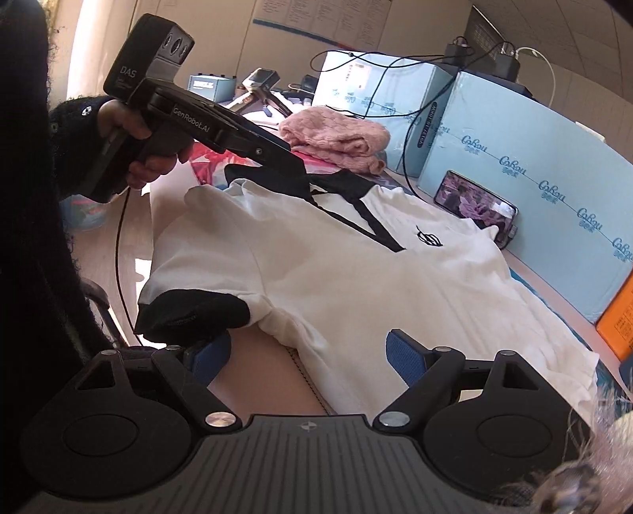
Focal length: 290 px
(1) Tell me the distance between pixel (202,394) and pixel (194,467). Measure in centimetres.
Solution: About 2.5 centimetres
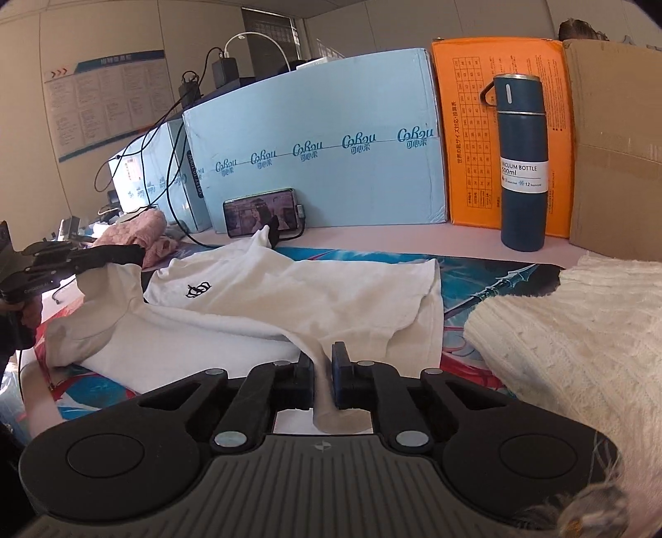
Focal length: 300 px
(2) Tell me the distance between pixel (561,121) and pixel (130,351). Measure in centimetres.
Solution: About 58.0 centimetres
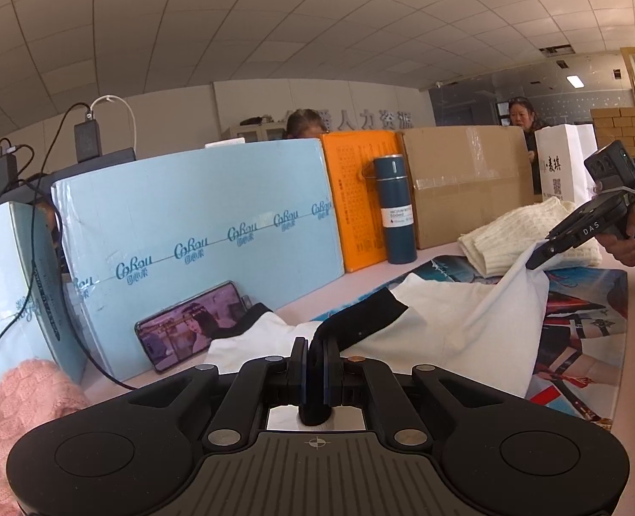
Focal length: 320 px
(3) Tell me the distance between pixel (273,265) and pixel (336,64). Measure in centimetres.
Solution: About 441.8 centimetres
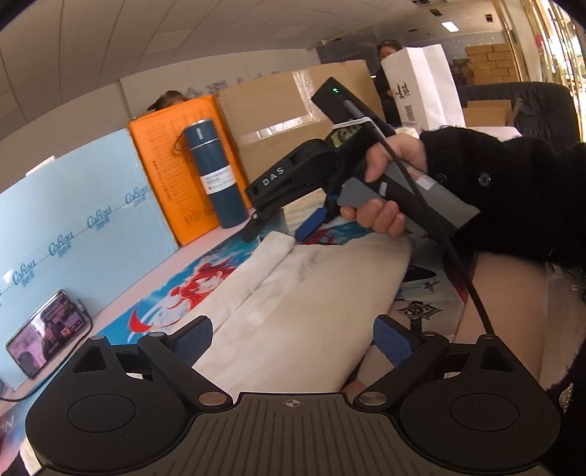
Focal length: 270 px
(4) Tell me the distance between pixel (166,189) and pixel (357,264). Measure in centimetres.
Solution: About 42.3 centimetres
